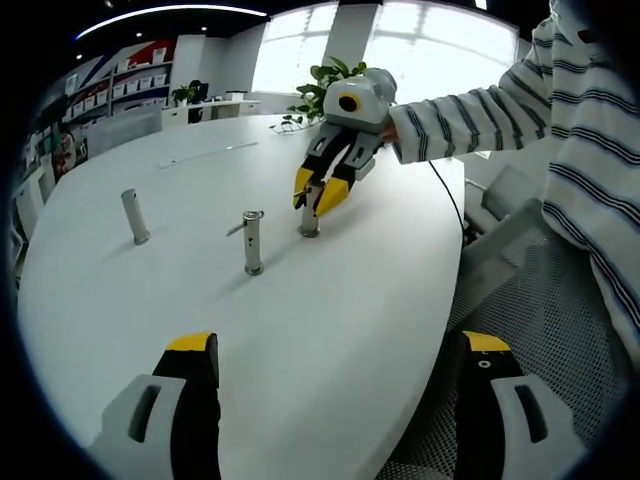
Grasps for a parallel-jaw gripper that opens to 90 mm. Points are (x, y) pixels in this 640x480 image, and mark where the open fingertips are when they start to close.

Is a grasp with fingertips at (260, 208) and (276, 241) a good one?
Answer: No

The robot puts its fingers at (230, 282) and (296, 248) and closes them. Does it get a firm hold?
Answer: No

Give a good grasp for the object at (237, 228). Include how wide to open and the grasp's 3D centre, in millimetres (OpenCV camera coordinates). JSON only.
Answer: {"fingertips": [[204, 265], [284, 230]], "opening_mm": 83, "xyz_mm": [-75, 2, 171]}

